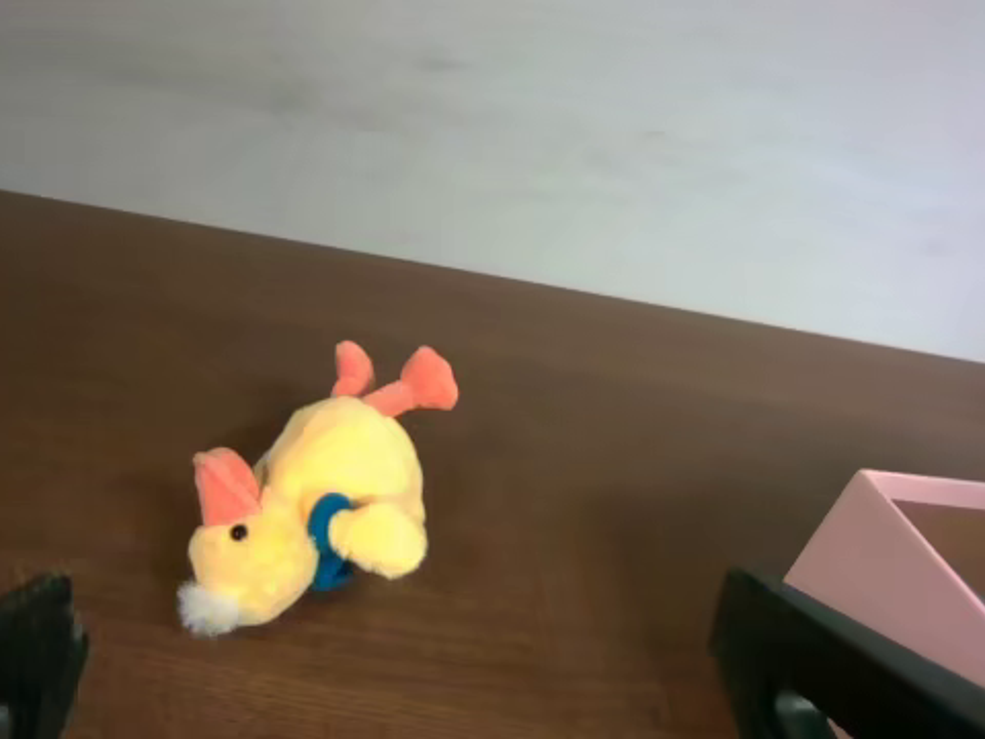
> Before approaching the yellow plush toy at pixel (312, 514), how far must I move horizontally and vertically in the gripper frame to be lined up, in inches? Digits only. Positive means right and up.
(-1.4, -3.8)
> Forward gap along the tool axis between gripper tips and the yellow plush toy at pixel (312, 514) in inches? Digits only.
5.6
